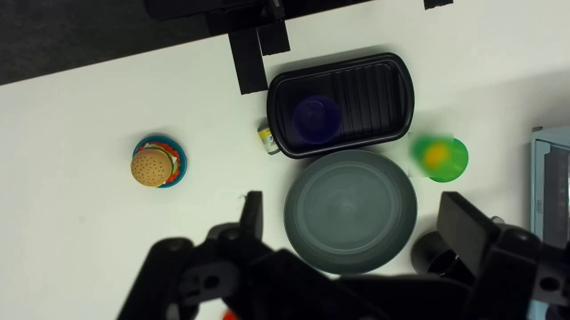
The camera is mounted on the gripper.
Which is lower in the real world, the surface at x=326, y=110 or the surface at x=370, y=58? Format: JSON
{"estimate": "surface at x=370, y=58"}

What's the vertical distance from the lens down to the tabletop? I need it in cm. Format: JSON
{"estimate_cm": 60.5}

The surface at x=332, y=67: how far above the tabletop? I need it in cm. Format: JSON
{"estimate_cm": 1.8}

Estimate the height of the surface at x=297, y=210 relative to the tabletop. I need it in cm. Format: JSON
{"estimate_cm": 1.7}

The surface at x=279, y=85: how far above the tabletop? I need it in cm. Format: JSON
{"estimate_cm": 1.8}

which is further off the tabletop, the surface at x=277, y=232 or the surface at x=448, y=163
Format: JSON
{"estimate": "surface at x=448, y=163"}

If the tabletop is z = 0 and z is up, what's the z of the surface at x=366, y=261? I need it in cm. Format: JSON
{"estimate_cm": 2.4}

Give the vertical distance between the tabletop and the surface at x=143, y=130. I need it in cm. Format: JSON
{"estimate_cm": 0.0}

